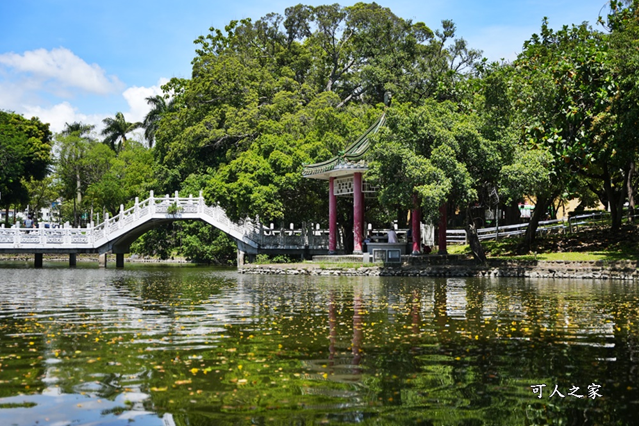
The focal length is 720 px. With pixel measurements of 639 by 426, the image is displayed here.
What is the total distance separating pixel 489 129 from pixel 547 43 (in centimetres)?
1225

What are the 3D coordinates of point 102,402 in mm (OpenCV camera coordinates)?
(-1963, 1714, 6522)

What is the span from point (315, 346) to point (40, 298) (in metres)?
10.6

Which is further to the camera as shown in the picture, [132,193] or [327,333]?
[132,193]

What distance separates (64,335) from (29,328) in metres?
1.24

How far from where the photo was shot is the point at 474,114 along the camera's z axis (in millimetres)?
30103

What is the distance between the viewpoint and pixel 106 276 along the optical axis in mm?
30339

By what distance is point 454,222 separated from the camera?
55472 mm

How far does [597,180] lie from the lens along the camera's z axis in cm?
3970

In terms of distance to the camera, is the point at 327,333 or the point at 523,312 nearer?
the point at 327,333

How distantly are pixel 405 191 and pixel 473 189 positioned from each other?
300cm

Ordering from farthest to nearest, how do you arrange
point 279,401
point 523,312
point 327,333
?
point 523,312 > point 327,333 > point 279,401

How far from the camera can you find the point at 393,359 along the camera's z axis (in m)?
8.69

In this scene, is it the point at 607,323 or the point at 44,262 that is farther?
the point at 44,262

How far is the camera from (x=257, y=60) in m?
54.4

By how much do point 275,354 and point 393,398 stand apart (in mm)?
2713

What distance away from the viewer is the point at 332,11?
57804mm

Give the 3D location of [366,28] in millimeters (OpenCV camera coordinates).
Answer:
(3718, -14669, 57348)

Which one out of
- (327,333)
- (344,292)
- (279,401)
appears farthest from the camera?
(344,292)

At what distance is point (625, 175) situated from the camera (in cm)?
3535

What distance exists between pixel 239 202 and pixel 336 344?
28.9 metres

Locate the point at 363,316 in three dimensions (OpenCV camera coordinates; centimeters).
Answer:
(83, 193, 1353)

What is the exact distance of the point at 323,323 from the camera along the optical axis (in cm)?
1241
